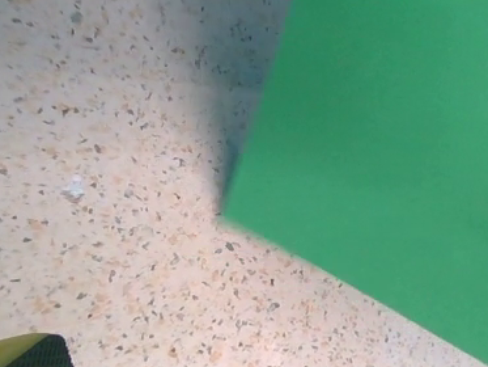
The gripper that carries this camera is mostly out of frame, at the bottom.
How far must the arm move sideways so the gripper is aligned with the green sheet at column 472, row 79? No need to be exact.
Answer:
5 centimetres to the right
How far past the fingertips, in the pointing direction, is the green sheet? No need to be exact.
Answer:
10 centimetres
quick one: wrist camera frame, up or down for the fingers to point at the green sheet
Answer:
up
